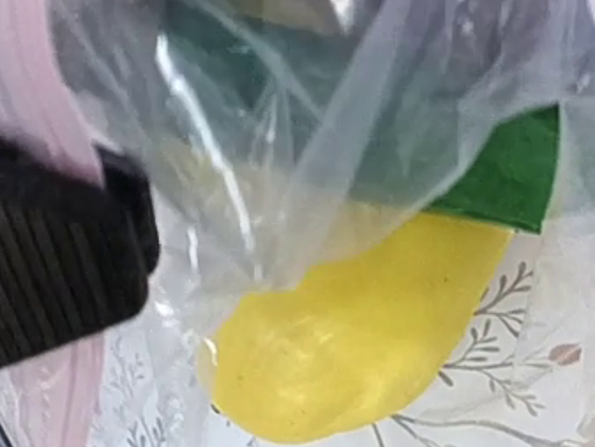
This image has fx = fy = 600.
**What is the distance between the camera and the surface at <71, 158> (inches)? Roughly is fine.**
2 inches

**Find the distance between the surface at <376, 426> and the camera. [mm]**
189 millimeters

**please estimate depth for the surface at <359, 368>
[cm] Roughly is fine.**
13 centimeters

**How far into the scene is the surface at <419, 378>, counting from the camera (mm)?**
132 millimeters

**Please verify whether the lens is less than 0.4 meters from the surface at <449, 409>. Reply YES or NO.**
YES

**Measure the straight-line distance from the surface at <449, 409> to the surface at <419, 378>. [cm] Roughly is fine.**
5 centimeters

